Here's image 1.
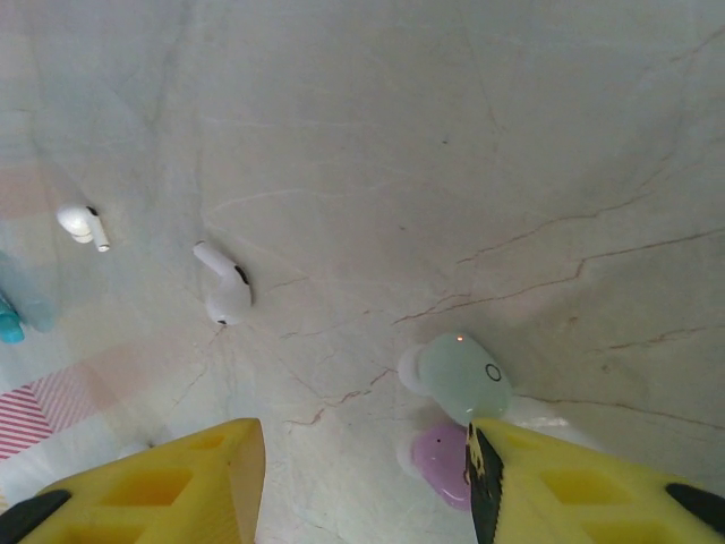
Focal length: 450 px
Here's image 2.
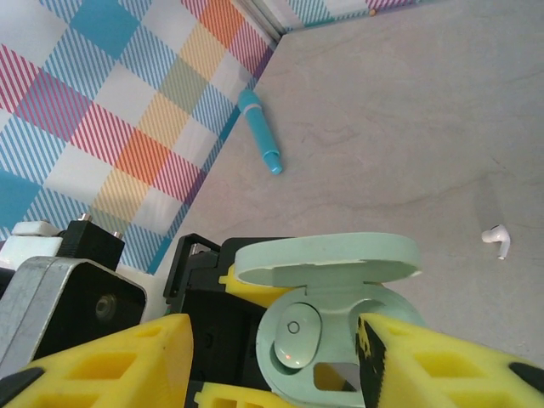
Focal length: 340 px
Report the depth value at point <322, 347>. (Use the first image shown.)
14 cm
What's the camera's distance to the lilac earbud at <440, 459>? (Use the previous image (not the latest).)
10 cm
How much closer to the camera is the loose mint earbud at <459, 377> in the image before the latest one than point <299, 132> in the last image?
49 cm
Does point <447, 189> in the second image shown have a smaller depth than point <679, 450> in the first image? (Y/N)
N
